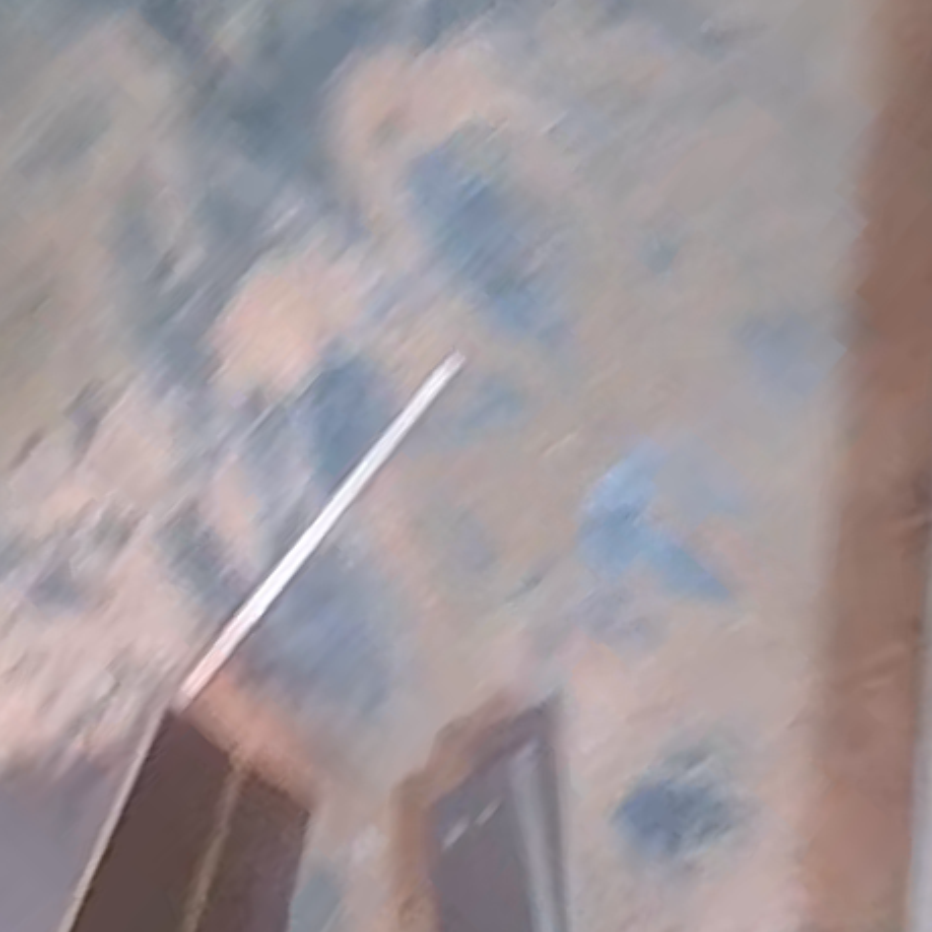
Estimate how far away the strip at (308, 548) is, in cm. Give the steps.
Opposite edges: (463, 355), (174, 707)
True span ≈ 38.3 cm
Apparent span = sqrt((463 - 174)^2 + (707 - 355)^2) = 455 px
Focal length ≈ 1210 px
Distance from the camera = focal length * true span / apparent span = 1210 * 38.3 / 455 = 101.9 cm
